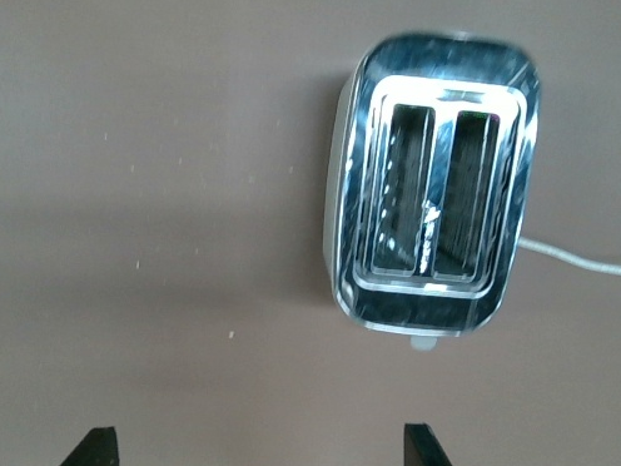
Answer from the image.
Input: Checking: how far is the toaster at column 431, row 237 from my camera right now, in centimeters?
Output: ~41.0 centimeters.
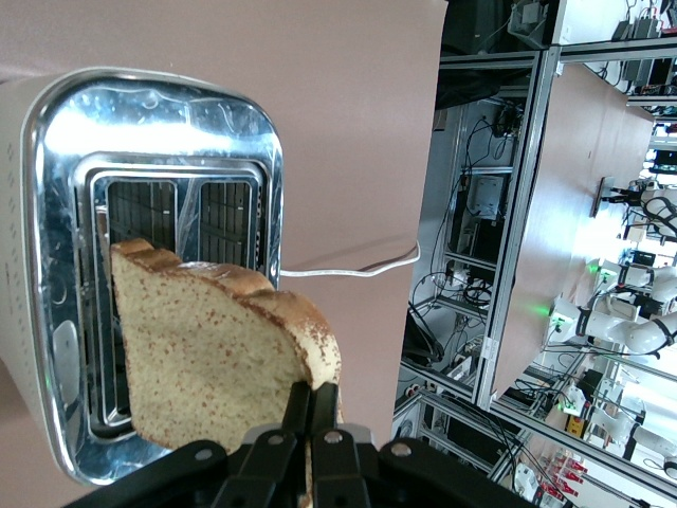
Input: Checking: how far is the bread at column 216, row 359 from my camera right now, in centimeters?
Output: ~18.4 centimeters.
